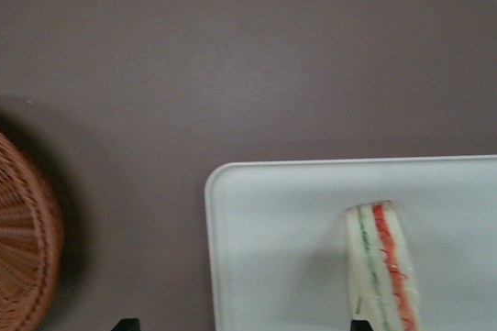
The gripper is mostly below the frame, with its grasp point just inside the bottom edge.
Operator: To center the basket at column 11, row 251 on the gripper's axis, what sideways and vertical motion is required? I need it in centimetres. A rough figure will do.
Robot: To center the basket at column 11, row 251 on the tool axis, the gripper moves 29 centimetres to the left and 4 centimetres down.
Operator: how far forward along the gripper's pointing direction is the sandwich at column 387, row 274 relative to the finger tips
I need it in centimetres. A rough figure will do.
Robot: That'd be 17 centimetres.
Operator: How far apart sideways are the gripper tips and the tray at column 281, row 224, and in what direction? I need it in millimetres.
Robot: Best guess: 21 millimetres to the right.
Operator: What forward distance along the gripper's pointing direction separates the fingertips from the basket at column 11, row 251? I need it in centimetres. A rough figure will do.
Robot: 24 centimetres forward.
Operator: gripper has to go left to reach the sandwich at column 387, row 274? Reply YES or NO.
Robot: NO
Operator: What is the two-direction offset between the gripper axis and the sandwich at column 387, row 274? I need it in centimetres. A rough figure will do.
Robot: You'd move 12 centimetres to the right and 4 centimetres down.
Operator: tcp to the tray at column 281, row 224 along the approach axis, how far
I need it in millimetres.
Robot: 229 millimetres in the pointing direction.
